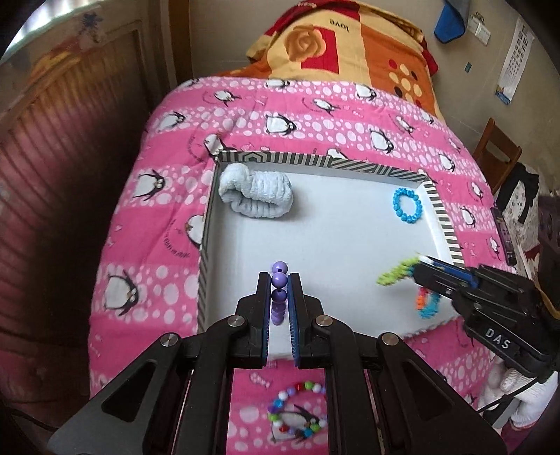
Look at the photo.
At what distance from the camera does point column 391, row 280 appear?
Somewhere near 17.1 cm.
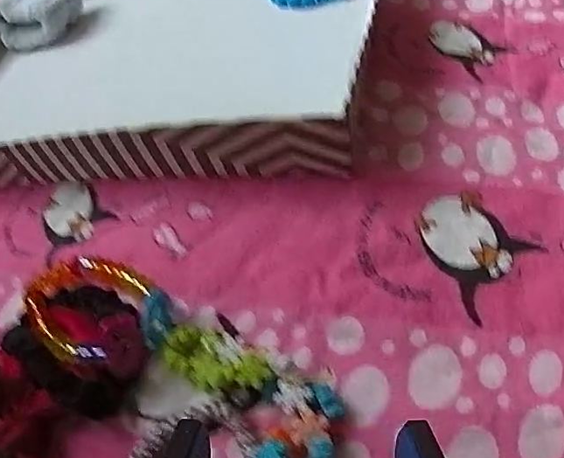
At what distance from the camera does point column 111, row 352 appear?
Somewhere near 18.8 cm.
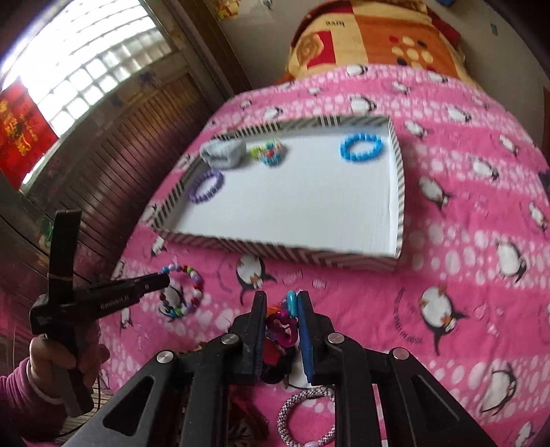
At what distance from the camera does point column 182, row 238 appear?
Somewhere near 26.4 cm.
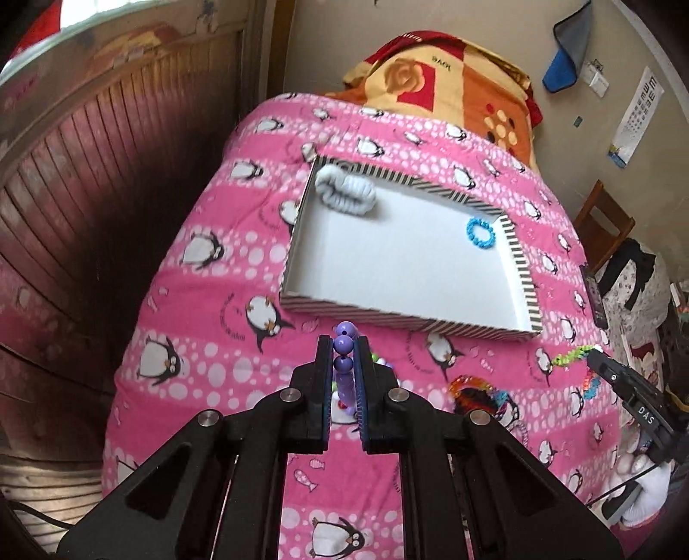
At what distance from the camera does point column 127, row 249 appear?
Somewhere near 32.6 cm.
